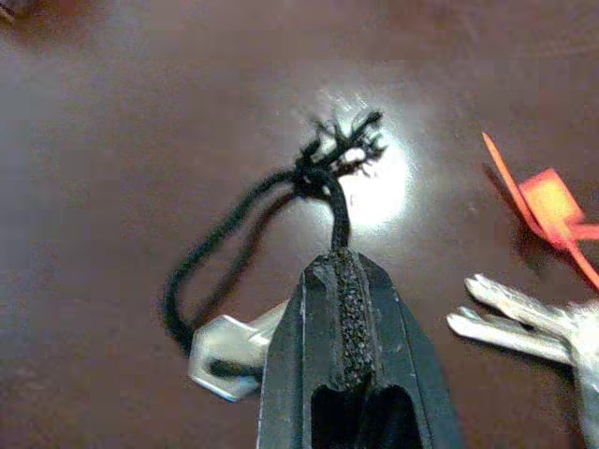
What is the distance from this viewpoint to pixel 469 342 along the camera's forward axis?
106 mm

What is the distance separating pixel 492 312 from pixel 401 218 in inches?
1.58

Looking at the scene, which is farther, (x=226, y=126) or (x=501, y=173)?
(x=226, y=126)

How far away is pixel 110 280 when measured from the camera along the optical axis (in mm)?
137

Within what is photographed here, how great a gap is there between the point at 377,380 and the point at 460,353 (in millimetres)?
50

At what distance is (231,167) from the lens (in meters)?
0.152

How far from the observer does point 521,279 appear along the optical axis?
4.34 inches

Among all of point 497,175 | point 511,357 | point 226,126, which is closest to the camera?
point 511,357

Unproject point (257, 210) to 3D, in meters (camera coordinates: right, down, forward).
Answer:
(-0.016, -0.003, 0.142)

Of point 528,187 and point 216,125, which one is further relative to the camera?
point 216,125

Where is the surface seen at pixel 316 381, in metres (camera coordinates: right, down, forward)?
(0.003, 0.028, 0.066)

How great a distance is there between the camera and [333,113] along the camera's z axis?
0.514ft

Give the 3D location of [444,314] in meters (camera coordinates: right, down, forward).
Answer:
(0.042, 0.028, 0.110)

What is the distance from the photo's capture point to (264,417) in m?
0.064

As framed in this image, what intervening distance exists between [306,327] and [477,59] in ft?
0.463

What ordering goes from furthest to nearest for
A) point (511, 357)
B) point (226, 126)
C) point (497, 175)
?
point (226, 126)
point (497, 175)
point (511, 357)

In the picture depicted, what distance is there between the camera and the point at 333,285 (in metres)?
0.085

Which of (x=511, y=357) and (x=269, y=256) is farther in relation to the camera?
(x=269, y=256)

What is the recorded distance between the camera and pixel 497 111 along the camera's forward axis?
142 mm

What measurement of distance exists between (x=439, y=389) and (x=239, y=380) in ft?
0.189

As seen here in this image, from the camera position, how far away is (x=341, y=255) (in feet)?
0.319

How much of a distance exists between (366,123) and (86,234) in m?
0.122

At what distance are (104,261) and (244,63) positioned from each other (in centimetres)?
11.1
